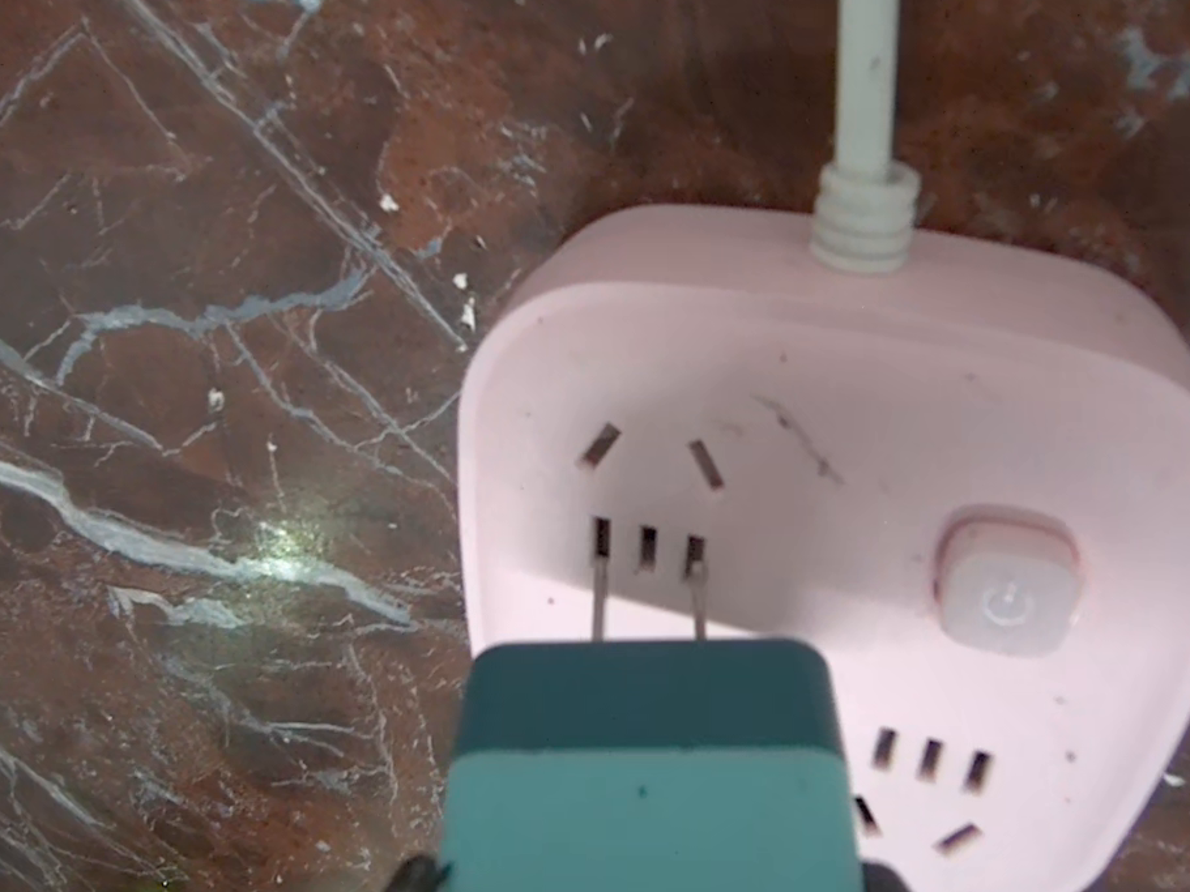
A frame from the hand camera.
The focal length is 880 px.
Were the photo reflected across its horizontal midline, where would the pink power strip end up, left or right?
right

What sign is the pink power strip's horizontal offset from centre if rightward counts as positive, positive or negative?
positive

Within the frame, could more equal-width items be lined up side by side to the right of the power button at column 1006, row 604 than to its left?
no

